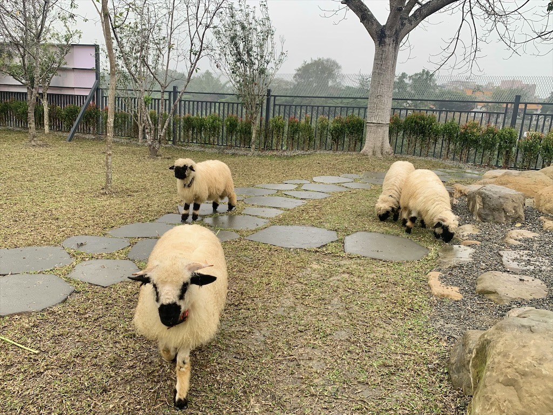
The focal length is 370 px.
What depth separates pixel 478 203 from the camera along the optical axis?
16.7 feet

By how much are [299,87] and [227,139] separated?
11.6 ft

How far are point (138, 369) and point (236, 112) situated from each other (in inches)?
484

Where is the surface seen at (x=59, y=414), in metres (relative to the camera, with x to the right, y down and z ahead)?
(-1.09, 1.04, 1.86)

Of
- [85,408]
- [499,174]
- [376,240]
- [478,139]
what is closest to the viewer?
[85,408]

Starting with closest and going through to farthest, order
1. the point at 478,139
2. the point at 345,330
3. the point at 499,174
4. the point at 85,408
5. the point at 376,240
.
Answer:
the point at 85,408, the point at 345,330, the point at 376,240, the point at 499,174, the point at 478,139

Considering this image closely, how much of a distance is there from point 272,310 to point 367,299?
81cm

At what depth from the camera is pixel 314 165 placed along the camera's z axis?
9.95 meters

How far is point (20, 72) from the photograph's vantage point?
13211mm

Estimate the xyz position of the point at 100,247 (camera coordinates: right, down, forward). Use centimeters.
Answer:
(-183, 42, 383)

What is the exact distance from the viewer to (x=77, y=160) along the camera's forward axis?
367 inches

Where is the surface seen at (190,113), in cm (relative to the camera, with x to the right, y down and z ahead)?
(-343, -373, 1468)

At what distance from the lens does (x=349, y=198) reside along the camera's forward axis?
6504 millimetres

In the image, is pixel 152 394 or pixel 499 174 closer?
pixel 152 394

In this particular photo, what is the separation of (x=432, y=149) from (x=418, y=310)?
9.79m

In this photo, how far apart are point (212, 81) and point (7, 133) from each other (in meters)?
8.10

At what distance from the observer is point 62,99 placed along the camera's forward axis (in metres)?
16.1

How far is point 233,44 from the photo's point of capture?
11.5 meters

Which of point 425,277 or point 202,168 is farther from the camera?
point 202,168

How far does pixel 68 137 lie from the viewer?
13.5 m

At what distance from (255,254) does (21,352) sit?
7.22 ft

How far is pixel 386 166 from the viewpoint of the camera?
973cm

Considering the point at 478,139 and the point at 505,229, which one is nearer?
the point at 505,229
